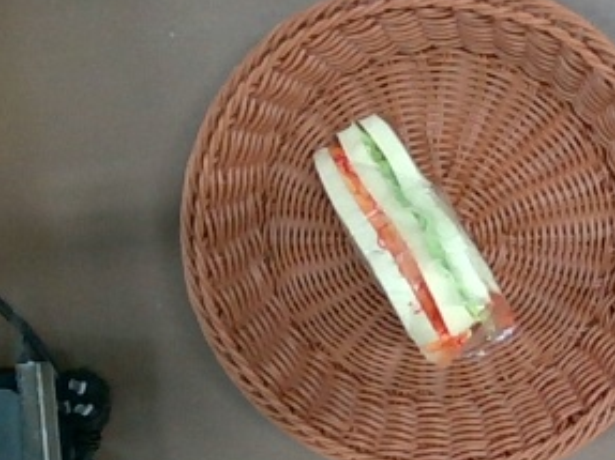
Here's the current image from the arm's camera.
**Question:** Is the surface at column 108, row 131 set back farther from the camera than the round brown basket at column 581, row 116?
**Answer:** Yes.

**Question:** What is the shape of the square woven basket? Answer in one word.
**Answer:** Round

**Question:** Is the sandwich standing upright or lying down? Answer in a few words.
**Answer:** Lying down

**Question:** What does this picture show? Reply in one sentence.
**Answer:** A wrapped sandwich lies in a round, reddish-brown woven basket on a plain grey-brown surface, with part of a dark device at the lower left edge.

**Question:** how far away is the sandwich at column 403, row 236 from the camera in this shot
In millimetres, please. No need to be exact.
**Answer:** 428

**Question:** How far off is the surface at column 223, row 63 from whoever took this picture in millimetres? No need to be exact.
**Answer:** 524

